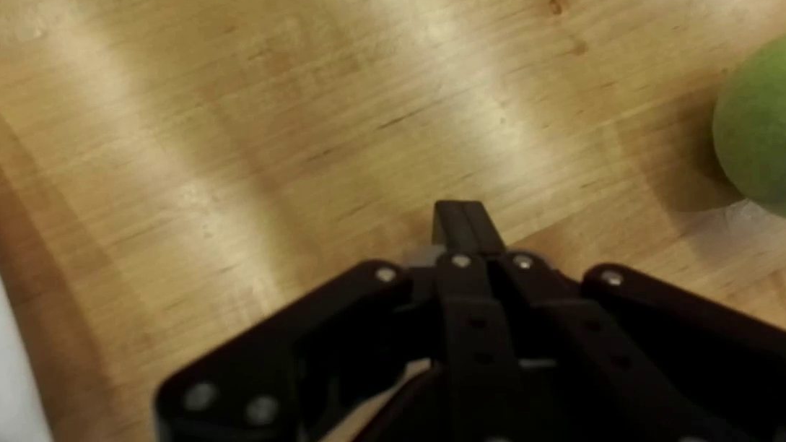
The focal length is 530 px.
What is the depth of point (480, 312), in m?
0.099
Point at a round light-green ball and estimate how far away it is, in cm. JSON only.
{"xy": [783, 128], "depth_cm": 15.5}
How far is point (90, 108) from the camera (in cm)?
18.3
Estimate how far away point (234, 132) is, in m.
0.188
